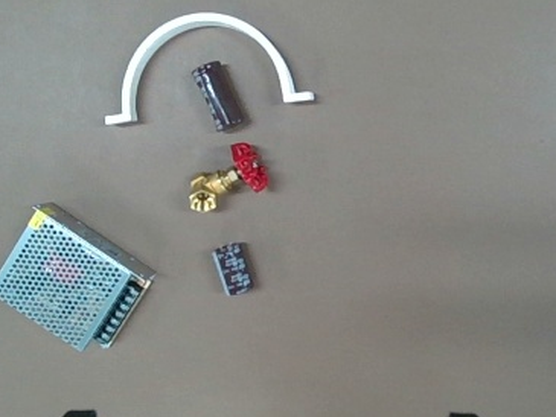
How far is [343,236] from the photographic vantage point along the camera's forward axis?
1.937 ft

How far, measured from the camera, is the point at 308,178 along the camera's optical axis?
0.587 metres

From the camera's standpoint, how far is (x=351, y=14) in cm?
56.6

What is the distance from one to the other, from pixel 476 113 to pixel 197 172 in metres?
0.280

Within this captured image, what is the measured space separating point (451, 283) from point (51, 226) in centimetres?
39.6

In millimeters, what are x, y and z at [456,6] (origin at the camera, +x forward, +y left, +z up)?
(556, -170, 192)

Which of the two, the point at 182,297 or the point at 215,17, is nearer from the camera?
the point at 215,17

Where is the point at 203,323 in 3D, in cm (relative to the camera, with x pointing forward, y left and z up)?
(61.3, 7.6, -11.9)

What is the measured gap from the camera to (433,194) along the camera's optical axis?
0.578 meters

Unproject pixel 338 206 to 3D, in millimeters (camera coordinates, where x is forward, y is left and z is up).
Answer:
(587, -61, 2)

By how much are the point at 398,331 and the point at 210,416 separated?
218 millimetres

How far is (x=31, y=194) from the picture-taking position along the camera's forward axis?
612 millimetres

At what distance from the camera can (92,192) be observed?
1.991 feet

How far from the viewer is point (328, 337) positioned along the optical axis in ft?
1.980

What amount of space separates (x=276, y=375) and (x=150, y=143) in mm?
270

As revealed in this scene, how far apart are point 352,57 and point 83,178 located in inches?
11.60

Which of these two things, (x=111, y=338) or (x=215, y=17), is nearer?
(x=215, y=17)

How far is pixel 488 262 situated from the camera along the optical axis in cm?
58.1

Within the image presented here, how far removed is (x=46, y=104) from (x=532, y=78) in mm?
477

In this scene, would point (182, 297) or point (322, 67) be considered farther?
point (182, 297)

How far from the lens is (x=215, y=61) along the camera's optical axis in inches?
22.90
